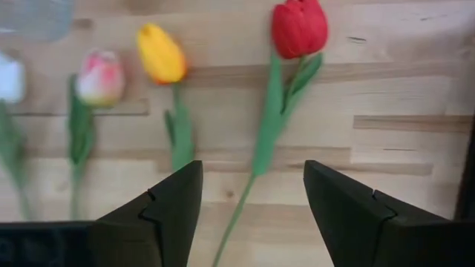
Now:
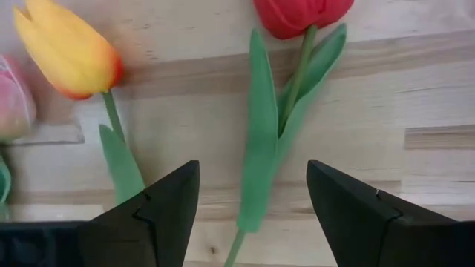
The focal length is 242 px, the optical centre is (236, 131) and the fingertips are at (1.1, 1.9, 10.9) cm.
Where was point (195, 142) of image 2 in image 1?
[225, 118]
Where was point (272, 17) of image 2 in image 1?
[282, 46]
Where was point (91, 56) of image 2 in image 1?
[174, 60]
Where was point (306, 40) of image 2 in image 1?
[300, 60]
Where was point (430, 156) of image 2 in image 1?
[368, 133]
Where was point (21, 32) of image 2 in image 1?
[140, 43]
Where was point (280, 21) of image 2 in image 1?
[288, 49]
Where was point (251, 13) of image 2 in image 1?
[269, 42]
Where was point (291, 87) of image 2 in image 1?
[290, 86]
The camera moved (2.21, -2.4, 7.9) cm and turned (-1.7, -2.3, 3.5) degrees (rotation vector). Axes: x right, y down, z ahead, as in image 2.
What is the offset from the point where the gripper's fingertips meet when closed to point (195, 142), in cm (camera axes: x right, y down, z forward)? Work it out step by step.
Match in image 1: (225, 118)
Lens distortion: small
Without the rotation = (225, 118) rotated by (1.7, 2.3, -3.5) degrees = (234, 111)
Parallax in x = 234 - 195 = 39 px
Pixels from centre = 234 - 236 = -2 px
Depth = (focal length × move right - pixels from centre × move ahead) / parallax = (242 × 2.21 - (-2) × 7.9) / 39 = (534.82 - (-15.8)) / 39 = 550.62 / 39 = 14.1 cm
Right of the camera = (x - centre x) × depth / focal length = (195 - 236) × 14.1 / 242 = -2.4 cm
Down from the camera = (y - centre y) × depth / focal length = (142 - 131) × 14.1 / 242 = 0.6 cm
Offset = (right, down, depth) - fingertips = (-2.4, 0.6, 14.1) - (1.1, 1.9, 10.9) = (-3.5, -1.3, 3.2) cm
Between the fingers? no
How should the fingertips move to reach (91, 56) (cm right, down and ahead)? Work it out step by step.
Match in image 1: (174, 60)
Lens distortion: small
Without the rotation = (174, 60) rotated by (1.7, 2.3, -3.5) degrees = (179, 57)
Parallax in x = 179 - 91 = 88 px
Pixels from centre = 179 - 236 = -57 px
Depth = (focal length × move right - pixels from centre × move ahead) / parallax = (242 × 2.21 - (-57) × 7.9) / 88 = (534.82 - (-450.3)) / 88 = 985.12 / 88 = 11.2 cm
Right of the camera = (x - centre x) × depth / focal length = (91 - 236) × 11.2 / 242 = -6.7 cm
Down from the camera = (y - centre y) × depth / focal length = (56 - 131) × 11.2 / 242 = -3.5 cm
Offset = (right, down, depth) - fingertips = (-6.7, -3.5, 11.2) - (1.1, 1.9, 10.9) = (-7.8, -5.4, 0.3) cm
Between the fingers? no
